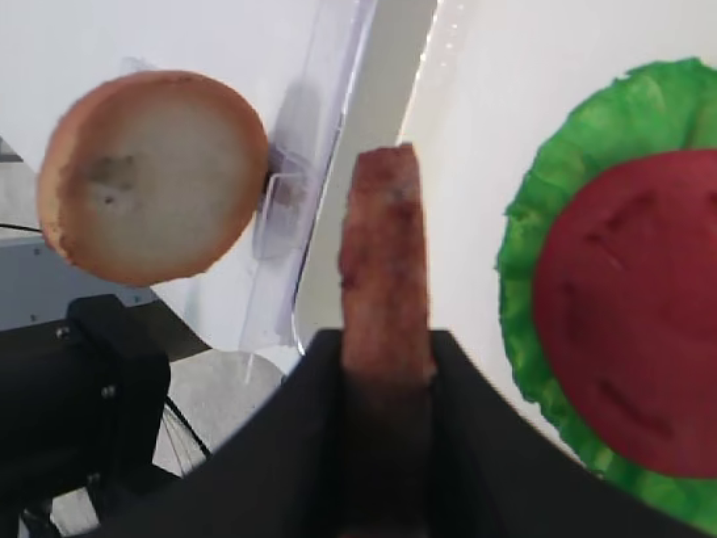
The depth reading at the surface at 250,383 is 219.2 cm.
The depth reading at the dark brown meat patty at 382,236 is 10.1 cm.
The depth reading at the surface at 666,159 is 15.5 cm.
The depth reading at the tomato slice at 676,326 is 15.5 cm.
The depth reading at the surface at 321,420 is 8.6 cm.
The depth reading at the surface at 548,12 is 20.2 cm.
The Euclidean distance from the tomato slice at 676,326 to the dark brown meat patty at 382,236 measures 9.4 cm.
